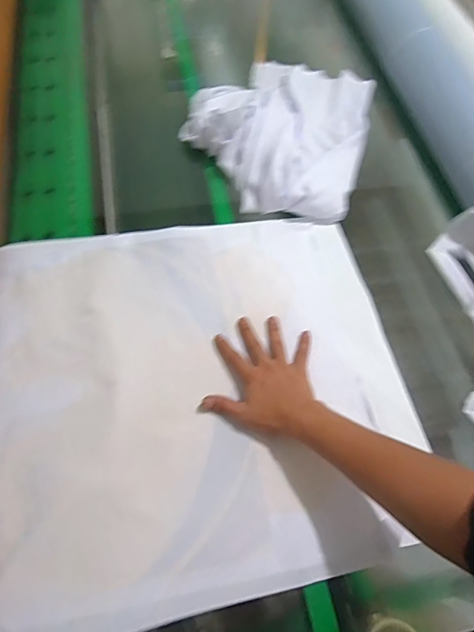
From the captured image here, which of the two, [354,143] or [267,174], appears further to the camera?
[354,143]

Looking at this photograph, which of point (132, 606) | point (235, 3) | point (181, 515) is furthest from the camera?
point (235, 3)

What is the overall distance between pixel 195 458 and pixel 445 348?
27.30 inches

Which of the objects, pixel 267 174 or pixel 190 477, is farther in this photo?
pixel 267 174

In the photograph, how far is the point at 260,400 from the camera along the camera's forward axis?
0.54 m

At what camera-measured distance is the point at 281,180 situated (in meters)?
0.70

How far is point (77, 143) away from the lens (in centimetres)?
78.3

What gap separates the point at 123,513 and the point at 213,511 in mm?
109

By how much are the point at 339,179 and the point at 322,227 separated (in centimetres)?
9.8

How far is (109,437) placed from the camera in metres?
0.54

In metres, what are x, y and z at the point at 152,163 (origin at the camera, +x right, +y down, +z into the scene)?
(-0.434, -0.784, 2.149)

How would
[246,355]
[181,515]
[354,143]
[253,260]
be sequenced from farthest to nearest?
[354,143] > [253,260] > [246,355] > [181,515]

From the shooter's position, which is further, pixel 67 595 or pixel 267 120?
pixel 267 120

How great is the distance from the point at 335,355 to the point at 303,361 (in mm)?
50

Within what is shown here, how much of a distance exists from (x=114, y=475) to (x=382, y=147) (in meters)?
1.04

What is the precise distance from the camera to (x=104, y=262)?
2.198 ft

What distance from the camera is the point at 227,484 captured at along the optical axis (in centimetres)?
52.6

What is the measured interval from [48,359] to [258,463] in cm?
32.5

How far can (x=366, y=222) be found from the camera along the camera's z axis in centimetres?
124.0

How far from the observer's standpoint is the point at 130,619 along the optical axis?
17.59 inches

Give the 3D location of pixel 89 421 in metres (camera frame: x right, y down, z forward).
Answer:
(-0.195, 0.139, 0.550)

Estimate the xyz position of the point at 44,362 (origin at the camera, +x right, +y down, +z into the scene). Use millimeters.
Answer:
(-269, 65, 583)

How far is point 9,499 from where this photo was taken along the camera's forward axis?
497 millimetres
